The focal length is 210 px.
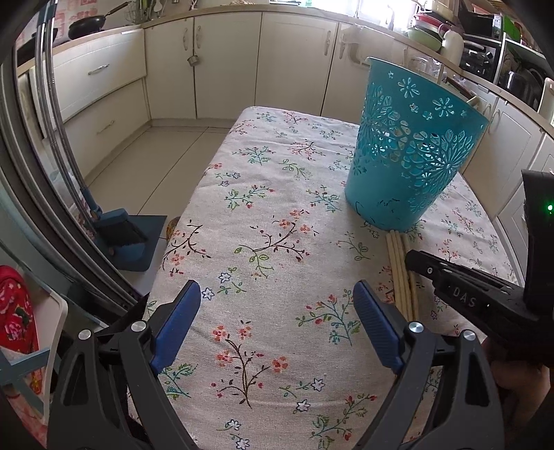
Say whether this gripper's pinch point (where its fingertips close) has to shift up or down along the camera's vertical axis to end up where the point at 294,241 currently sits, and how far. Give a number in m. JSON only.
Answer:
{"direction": "up", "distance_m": 0.020}

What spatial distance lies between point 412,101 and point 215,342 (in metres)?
0.221

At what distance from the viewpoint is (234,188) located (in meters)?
0.225

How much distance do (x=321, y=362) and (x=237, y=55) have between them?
1.224 m

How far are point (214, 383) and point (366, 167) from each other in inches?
8.60

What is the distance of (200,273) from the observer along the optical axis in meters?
0.155

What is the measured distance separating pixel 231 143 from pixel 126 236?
416 mm

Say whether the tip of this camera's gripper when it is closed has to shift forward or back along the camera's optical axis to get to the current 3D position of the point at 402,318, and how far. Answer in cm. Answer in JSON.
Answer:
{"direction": "back", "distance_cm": 5.5}

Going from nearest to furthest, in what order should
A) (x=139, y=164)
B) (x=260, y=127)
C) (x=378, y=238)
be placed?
1. (x=378, y=238)
2. (x=260, y=127)
3. (x=139, y=164)

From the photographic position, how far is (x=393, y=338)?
0.066 metres

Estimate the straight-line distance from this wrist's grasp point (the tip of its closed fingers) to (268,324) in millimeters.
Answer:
36

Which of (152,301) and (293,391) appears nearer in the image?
(293,391)

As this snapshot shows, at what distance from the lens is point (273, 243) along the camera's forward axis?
7.29 inches

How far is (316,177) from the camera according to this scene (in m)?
0.258

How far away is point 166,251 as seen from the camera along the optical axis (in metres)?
0.167

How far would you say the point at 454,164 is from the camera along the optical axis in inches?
5.14

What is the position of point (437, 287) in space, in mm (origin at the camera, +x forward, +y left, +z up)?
(130, -130, -50)

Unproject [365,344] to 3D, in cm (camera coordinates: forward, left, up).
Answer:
(13.1, -6.7, -9.0)

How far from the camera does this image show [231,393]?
10.1 cm

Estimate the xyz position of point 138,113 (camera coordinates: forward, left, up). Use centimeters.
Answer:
(100.8, 86.8, 70.8)

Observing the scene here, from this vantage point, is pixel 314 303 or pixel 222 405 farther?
pixel 314 303

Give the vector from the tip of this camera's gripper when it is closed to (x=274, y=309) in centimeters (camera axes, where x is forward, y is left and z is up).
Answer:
(1.5, 0.1, -2.6)

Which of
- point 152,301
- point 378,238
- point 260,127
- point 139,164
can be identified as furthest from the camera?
point 139,164

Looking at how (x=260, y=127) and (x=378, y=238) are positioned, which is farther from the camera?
(x=260, y=127)

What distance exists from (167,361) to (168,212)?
31.24 inches

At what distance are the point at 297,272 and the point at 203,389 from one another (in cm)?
11.4

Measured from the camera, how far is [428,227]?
0.224 metres
